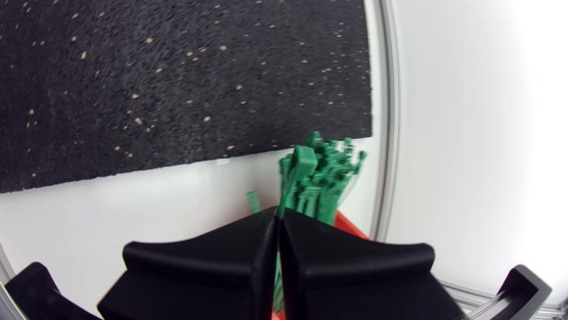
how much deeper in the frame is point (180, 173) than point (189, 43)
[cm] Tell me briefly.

By about 2.8 centimetres.

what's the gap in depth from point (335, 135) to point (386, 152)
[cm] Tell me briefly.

by 15.4 centimetres

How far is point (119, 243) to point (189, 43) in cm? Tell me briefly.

It's about 19.7 centimetres.

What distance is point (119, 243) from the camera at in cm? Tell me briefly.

Around 15.7 centimetres.

